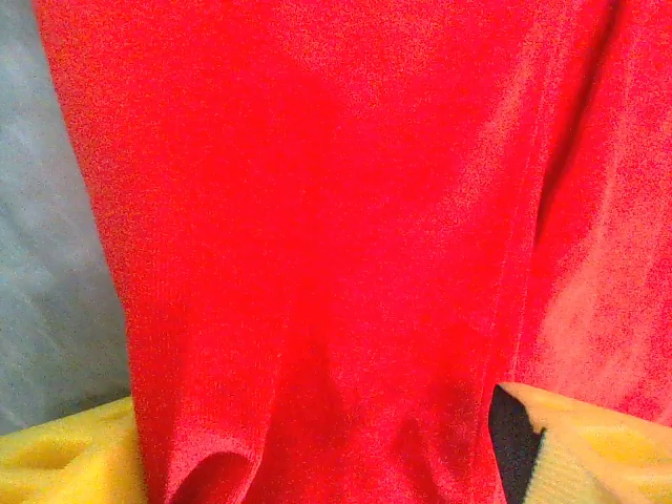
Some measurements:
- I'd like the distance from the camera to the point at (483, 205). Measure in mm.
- Close to 91 millimetres.
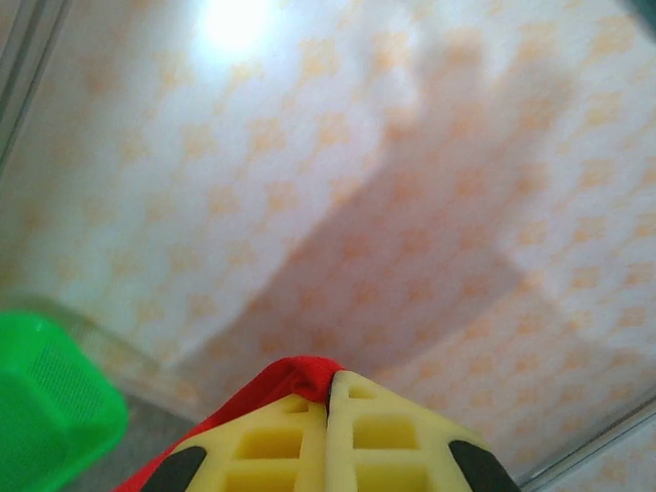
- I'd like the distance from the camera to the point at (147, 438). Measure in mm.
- Close to 691 millimetres.
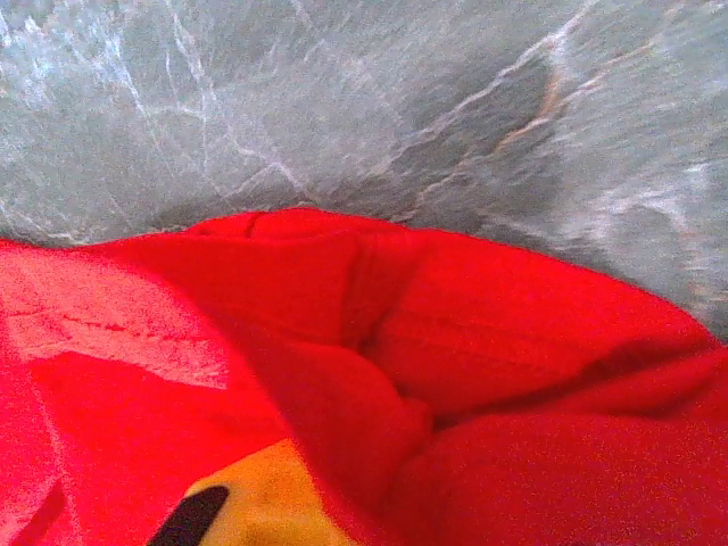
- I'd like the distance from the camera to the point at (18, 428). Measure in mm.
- Close to 129 millimetres.
